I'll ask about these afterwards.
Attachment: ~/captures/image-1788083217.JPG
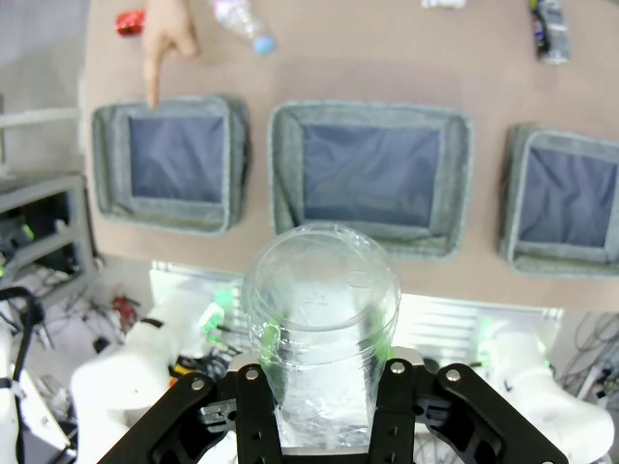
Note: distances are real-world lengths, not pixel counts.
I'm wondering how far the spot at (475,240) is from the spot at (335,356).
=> Approx. 53.5 cm
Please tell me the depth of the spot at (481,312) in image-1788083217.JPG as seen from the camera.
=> Approx. 74.2 cm
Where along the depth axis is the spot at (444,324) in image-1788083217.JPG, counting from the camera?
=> Approx. 77.5 cm
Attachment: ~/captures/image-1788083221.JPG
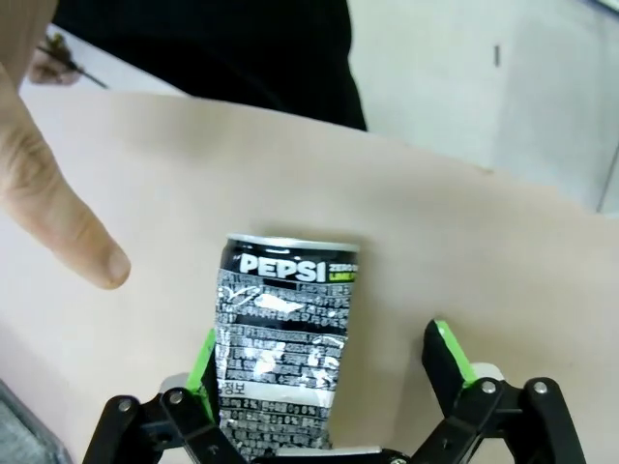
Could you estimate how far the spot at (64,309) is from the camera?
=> Approx. 19.6 cm
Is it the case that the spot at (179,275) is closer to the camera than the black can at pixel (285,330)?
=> No
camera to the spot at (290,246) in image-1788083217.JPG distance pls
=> Approx. 11.9 cm
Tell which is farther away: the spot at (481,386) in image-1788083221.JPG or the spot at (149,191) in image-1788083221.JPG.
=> The spot at (149,191) in image-1788083221.JPG
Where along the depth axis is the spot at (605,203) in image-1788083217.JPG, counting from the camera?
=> Approx. 47.1 cm
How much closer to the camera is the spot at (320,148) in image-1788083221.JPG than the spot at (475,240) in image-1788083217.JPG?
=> 39.9 cm
